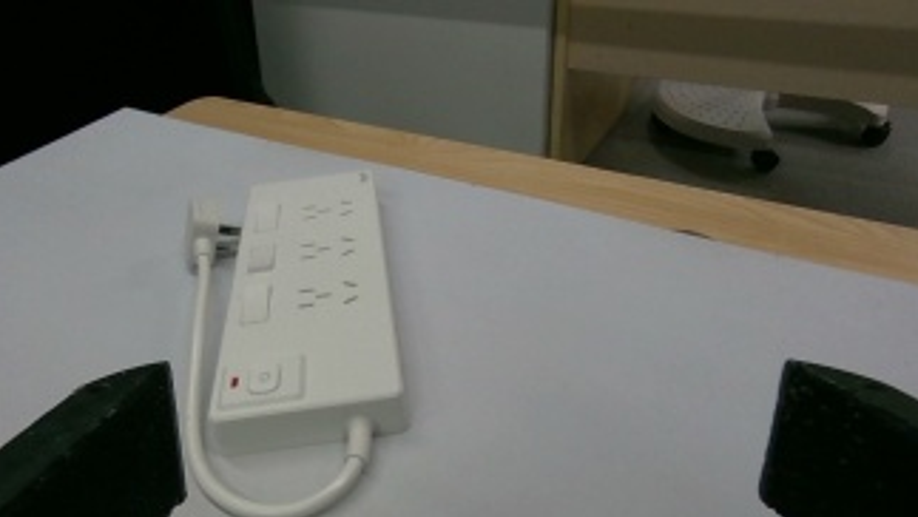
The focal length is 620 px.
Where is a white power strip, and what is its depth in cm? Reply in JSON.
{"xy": [308, 376], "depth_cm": 28.0}
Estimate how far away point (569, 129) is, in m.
1.561
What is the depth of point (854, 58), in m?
1.162
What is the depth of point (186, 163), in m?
0.518
